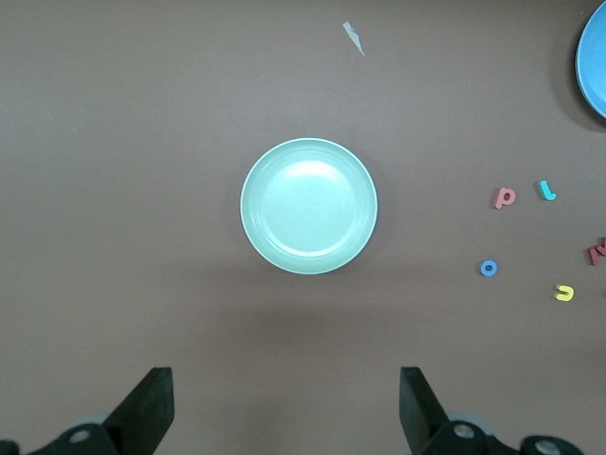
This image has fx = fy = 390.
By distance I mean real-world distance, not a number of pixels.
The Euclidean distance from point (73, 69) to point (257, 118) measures 27.9 centimeters.
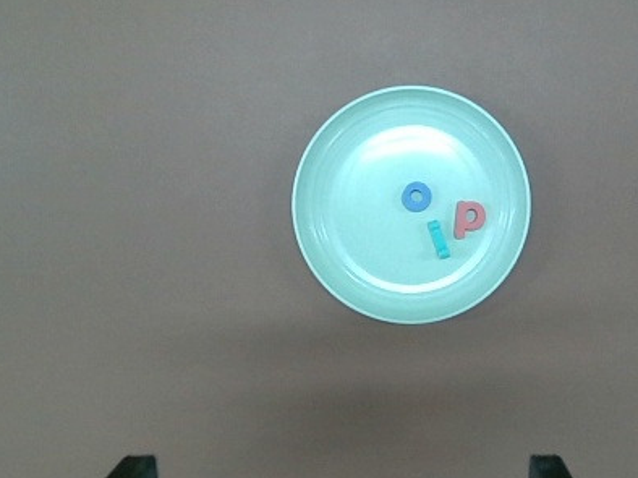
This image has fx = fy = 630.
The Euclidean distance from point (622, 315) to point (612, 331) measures 1.7 centimeters.
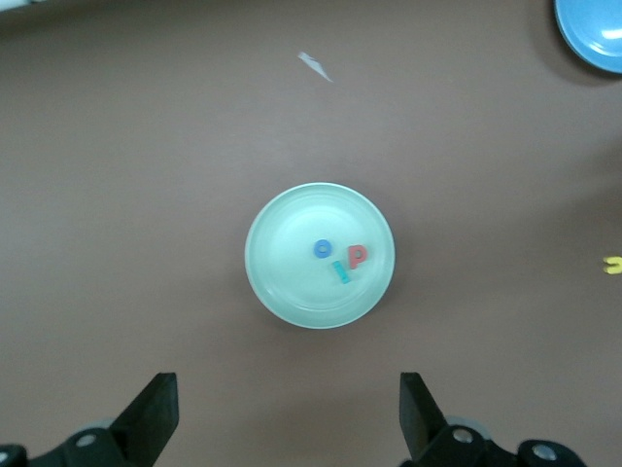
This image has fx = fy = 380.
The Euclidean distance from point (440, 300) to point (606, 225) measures 25.6 centimeters.
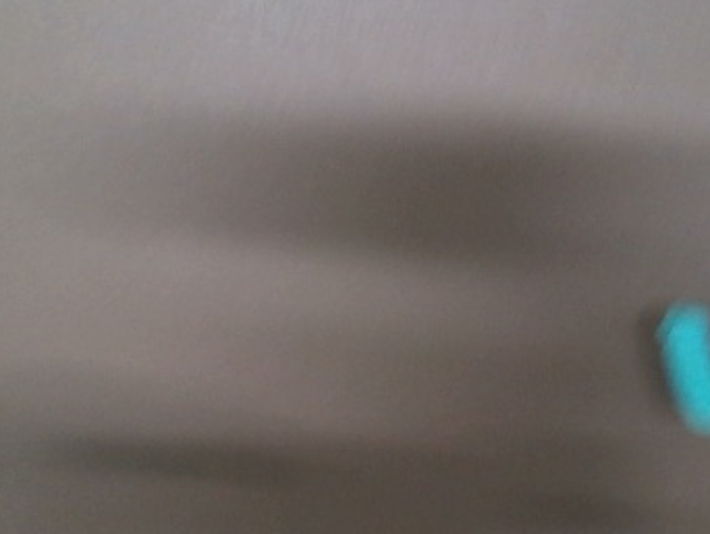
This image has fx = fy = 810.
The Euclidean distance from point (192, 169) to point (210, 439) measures 7.4 centimeters.
